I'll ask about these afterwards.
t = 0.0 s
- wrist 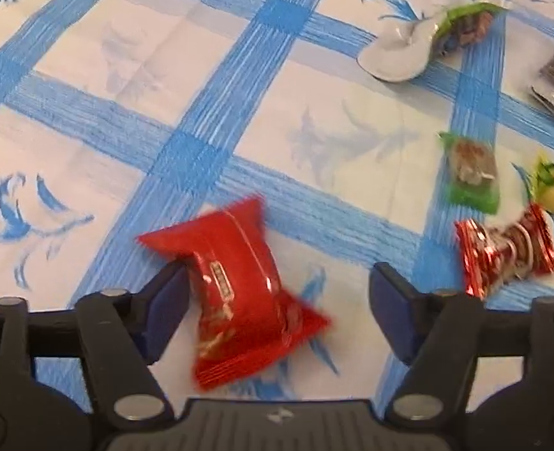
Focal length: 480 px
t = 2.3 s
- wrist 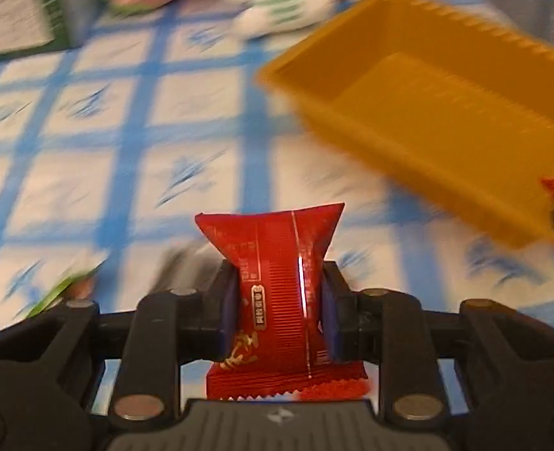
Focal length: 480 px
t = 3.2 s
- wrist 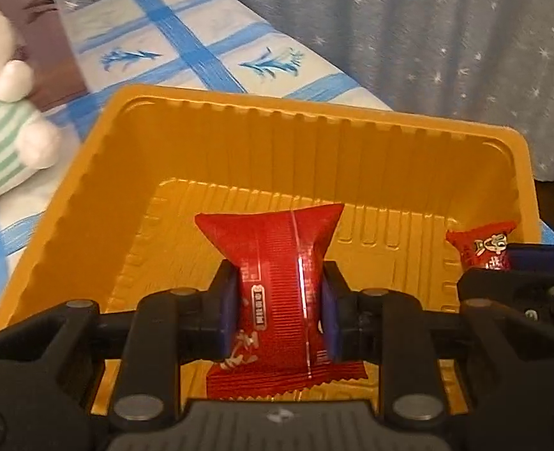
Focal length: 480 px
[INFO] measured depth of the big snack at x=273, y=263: 14.0 centimeters.
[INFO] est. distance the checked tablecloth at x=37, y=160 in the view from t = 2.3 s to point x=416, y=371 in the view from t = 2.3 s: 44.6 centimeters.
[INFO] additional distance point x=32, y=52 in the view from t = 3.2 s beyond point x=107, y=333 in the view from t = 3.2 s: 26.4 centimeters.
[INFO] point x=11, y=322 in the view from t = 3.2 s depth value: 21.9 centimeters.
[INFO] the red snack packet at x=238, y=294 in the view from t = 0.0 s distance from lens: 15.7 centimeters.
